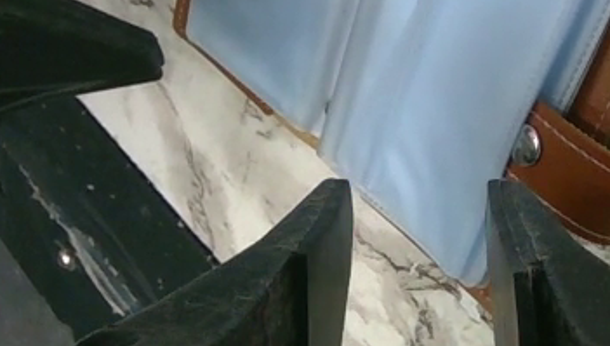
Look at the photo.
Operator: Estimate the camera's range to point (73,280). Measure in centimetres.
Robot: Its depth is about 39.3 cm.
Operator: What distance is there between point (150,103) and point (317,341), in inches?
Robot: Around 8.4 in.
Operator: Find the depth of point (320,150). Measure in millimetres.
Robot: It's 232 mm away.
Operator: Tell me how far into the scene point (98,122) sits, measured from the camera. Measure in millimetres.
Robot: Somewhere near 347 mm.
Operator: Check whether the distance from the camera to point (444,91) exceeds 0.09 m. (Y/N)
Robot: Y
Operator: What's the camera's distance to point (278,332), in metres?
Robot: Its depth is about 0.089 m.
